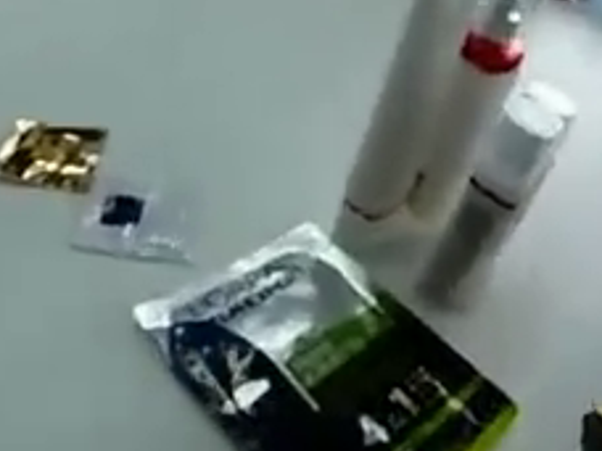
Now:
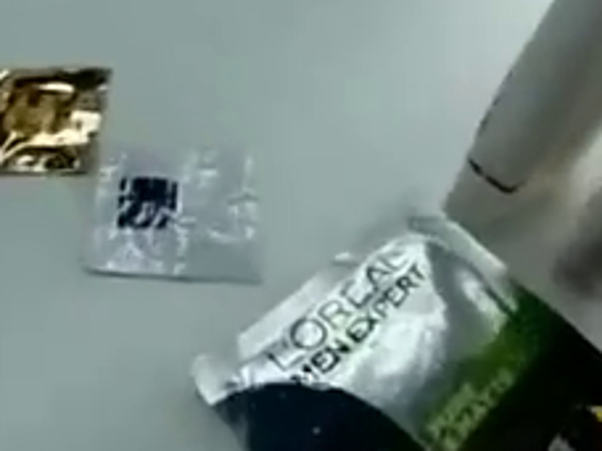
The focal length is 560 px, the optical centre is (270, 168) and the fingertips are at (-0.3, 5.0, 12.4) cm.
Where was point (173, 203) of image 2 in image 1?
[139, 212]
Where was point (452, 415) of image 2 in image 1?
[313, 359]
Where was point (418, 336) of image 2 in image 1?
[293, 306]
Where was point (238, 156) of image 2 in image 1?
[189, 190]
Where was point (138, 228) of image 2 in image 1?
[114, 225]
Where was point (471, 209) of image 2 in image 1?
[350, 236]
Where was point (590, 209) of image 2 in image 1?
[440, 236]
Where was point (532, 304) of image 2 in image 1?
[385, 298]
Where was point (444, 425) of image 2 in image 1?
[306, 365]
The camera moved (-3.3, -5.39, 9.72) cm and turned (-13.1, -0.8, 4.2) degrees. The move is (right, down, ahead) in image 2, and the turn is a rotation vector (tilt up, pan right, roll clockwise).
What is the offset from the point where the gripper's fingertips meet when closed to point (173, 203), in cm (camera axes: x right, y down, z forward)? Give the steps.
Match in image 1: (139, 212)
Lens distortion: small
Corrected for the turn = (139, 212) rotated by (13.1, 0.8, -4.2) degrees = (145, 93)
Shift in y = 93 - 203 = -110 px
Pixels from centre = 93 - 168 = -75 px
Depth = (focal length × move down - pixels from centre × move ahead) / shift = (560 × (-5.39) - (-75) × 9.72) / (-110) = (-3018.4 - (-729)) / (-110) = -2289.4 / (-110) = 20.8 cm
Right of the camera = (x - centre x) × depth / focal length = (173 - 270) × 20.8 / 560 = -3.6 cm
Down from the camera = (y - centre y) × depth / focal length = (203 - 168) × 20.8 / 560 = 1.3 cm
Offset = (right, down, depth) - fingertips = (-3.6, 1.3, 20.8) - (-0.3, 5.0, 12.4) = (-3.3, -3.7, 8.4) cm
Between the fingers? no
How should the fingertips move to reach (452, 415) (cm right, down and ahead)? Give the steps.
Match in image 1: (313, 359)
Lens distortion: too large to triangulate
Depth ≈ 16.9 cm
Right of the camera ≈ 6.2 cm
Down from the camera ≈ 8.4 cm
Offset = (right, down, depth) - fingertips = (6.2, 8.4, 16.9) - (-0.3, 5.0, 12.4) = (6.5, 3.4, 4.5) cm
Between the fingers? no
